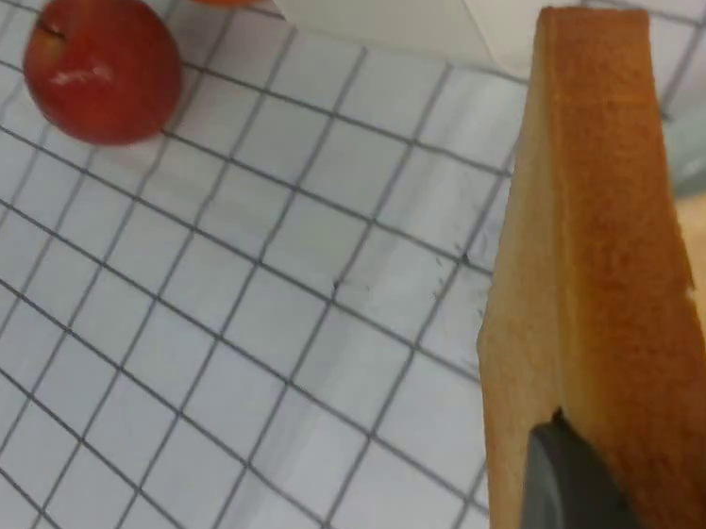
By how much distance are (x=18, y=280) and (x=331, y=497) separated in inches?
9.80

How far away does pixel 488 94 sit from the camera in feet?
1.257

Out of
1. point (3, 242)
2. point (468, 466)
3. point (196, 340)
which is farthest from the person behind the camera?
point (3, 242)

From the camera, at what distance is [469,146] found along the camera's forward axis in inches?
14.96

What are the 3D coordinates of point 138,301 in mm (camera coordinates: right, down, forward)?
(-113, 19, 442)

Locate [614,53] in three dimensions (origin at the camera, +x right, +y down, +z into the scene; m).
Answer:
(0.041, -0.033, 0.140)

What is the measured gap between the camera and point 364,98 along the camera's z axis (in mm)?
416

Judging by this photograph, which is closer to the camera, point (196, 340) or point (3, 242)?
point (196, 340)

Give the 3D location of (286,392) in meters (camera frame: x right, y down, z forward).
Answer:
(-0.030, 0.058, 0.382)

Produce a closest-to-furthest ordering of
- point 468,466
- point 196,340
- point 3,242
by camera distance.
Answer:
1. point 468,466
2. point 196,340
3. point 3,242

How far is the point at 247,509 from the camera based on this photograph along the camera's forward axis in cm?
37.1

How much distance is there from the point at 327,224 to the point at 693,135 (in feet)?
0.519

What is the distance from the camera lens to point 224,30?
478mm

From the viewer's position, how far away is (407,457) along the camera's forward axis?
34.6cm

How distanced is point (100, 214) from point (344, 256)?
165 mm

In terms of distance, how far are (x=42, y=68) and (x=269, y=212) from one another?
13.8 centimetres

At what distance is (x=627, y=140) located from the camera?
13.1 cm

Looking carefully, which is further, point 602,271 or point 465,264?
point 465,264

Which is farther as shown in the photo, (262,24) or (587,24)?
(262,24)

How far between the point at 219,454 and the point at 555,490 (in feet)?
1.023

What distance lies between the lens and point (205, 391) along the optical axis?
1.324ft

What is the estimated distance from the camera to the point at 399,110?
40.4cm

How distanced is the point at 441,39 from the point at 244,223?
0.139 m
